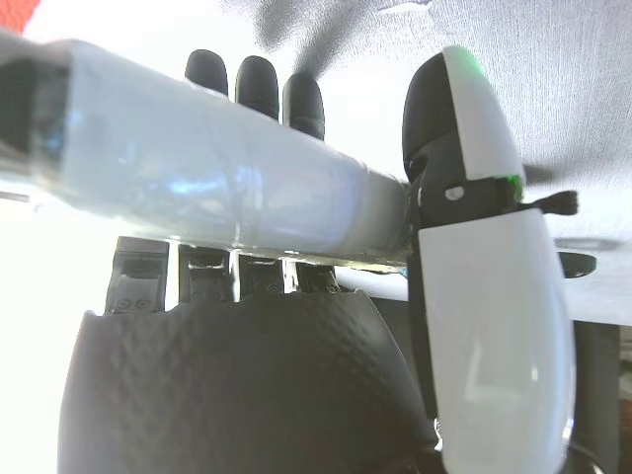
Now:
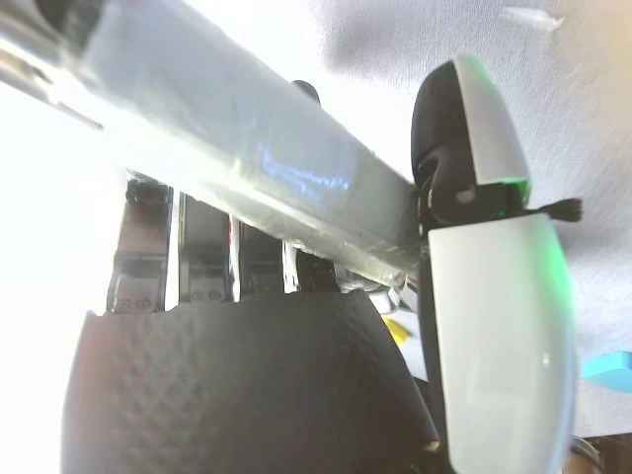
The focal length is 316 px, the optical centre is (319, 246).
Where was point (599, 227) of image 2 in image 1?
[578, 149]
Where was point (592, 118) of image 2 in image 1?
[510, 64]
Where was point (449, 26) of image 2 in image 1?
[342, 39]
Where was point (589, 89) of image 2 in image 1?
[492, 43]
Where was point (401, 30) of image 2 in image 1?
[306, 56]
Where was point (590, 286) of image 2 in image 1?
[602, 200]
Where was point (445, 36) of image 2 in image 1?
[344, 47]
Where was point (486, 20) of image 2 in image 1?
[369, 24]
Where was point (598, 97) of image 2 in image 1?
[506, 46]
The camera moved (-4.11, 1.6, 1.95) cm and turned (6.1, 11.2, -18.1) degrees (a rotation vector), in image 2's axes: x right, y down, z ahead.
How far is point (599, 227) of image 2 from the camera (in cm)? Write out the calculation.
In image 1: (578, 149)
Lens distortion: too large to triangulate
Depth ≈ 15.3 cm
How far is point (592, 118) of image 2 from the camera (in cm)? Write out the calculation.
In image 1: (510, 64)
Lens distortion: too large to triangulate
Depth ≈ 11.7 cm
